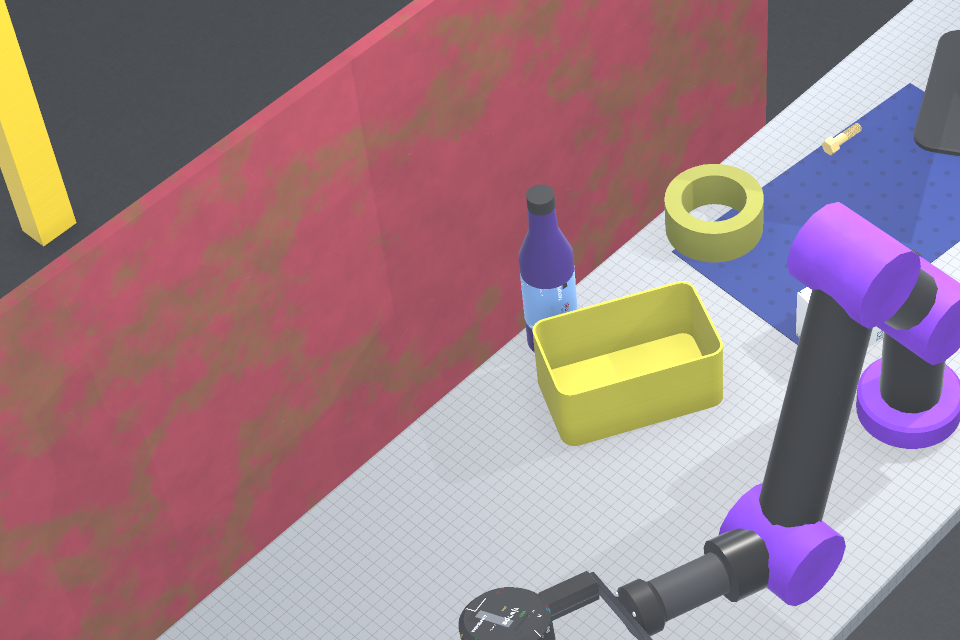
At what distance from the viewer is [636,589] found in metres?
2.06

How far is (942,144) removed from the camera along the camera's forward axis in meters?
2.57

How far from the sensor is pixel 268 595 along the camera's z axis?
2232 millimetres

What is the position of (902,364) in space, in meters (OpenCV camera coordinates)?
(0.439, 0.046, 2.222)

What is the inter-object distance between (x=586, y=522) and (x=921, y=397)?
1.236 feet

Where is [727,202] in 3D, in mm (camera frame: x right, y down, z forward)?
(294, -140, 2544)

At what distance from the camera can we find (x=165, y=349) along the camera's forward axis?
2.54 meters

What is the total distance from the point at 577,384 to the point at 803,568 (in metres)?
0.41

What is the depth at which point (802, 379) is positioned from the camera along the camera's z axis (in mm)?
2059

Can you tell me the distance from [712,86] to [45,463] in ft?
4.02

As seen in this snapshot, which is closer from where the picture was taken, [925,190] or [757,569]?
[757,569]

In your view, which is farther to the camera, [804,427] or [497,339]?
[497,339]

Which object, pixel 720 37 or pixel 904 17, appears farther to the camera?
pixel 720 37

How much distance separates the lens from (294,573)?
2.25 m

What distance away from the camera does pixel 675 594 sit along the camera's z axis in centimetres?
206.9

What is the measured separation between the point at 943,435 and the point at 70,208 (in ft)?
6.02

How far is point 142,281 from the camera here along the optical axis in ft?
8.05
